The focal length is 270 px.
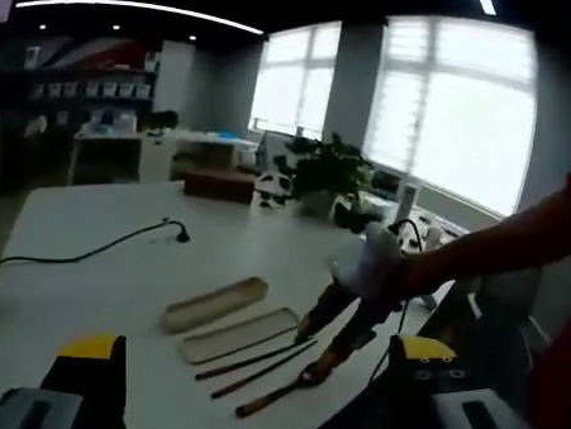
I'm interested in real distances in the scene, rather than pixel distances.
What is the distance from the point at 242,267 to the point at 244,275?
0.034 m

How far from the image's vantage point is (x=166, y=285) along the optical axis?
516 millimetres

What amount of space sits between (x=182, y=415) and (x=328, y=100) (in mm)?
3496

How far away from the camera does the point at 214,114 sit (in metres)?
5.656

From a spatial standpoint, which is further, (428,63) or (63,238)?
(428,63)

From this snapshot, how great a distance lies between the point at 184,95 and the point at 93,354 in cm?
617.9

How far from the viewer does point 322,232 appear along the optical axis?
1011 millimetres

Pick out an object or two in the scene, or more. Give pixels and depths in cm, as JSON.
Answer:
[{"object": "plant", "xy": [322, 170], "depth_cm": 112.6}, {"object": "spoon", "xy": [267, 400], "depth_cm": 32.1}, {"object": "chopsticks", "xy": [231, 367], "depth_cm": 36.7}]

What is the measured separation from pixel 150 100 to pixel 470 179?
5706 mm

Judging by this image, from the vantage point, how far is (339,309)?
332 millimetres

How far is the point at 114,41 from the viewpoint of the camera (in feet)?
12.671

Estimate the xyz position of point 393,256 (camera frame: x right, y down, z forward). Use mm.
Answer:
(110, 42, 255)

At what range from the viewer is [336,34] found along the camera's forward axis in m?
3.178

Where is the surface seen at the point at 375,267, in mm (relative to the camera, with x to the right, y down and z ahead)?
(91, 53, 255)

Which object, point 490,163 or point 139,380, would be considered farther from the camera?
point 490,163

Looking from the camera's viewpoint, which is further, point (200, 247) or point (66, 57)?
point (66, 57)

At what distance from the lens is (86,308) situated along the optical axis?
1.236 ft

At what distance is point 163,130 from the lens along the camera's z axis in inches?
122.98
